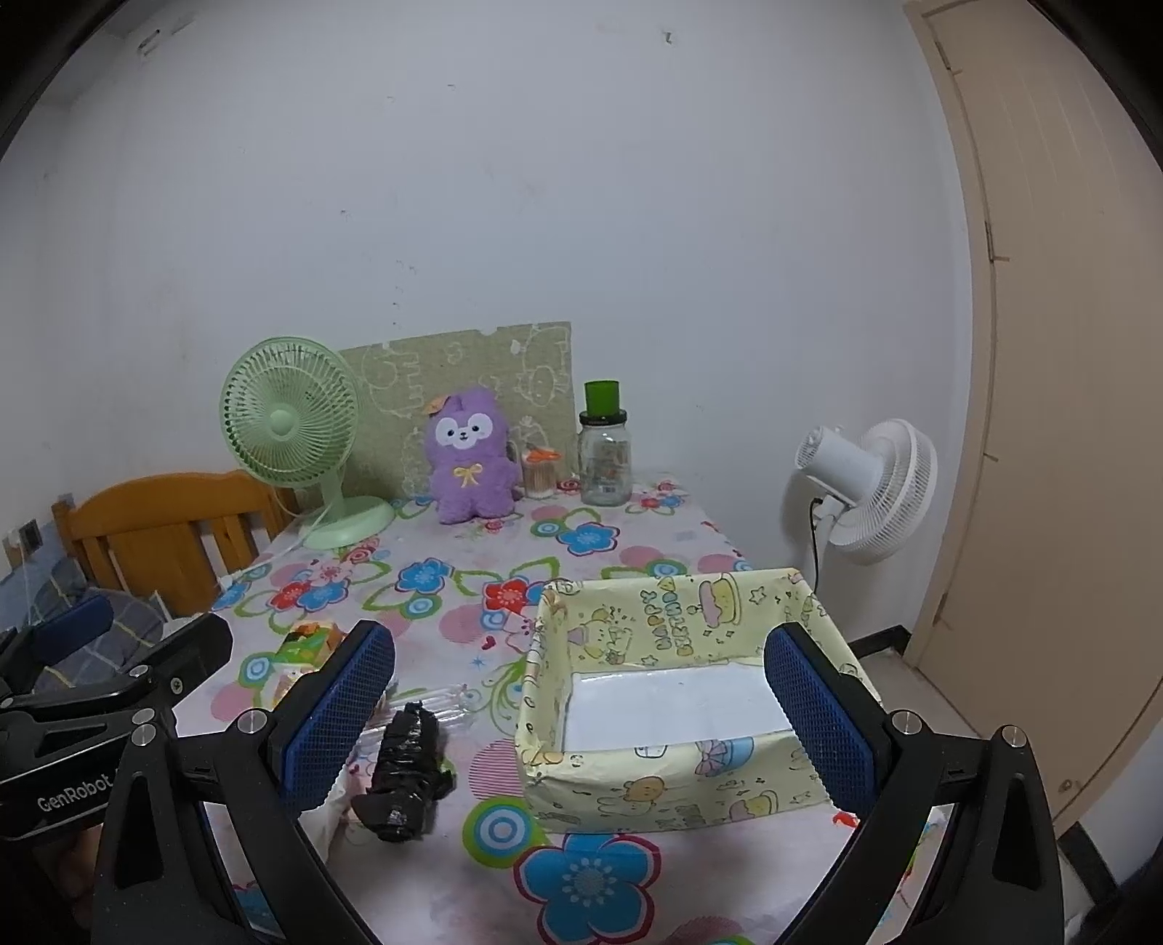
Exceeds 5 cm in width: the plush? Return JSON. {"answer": true}
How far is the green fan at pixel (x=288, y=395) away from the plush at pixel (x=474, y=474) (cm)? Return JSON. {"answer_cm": 29.5}
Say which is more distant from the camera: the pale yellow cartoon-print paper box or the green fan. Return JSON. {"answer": "green fan"}
